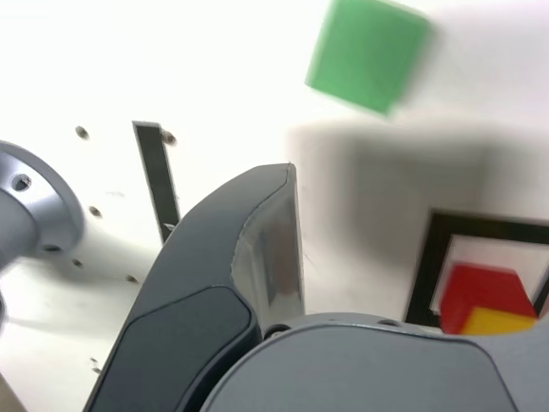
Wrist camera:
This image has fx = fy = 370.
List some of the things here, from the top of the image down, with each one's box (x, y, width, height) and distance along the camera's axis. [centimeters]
1. black strip: [133, 122, 47, 120], 24.1 cm
2. black strip: [405, 215, 46, 113], 24.0 cm
3. red block: [440, 263, 97, 71], 22.7 cm
4. yellow block: [461, 307, 76, 28], 21.4 cm

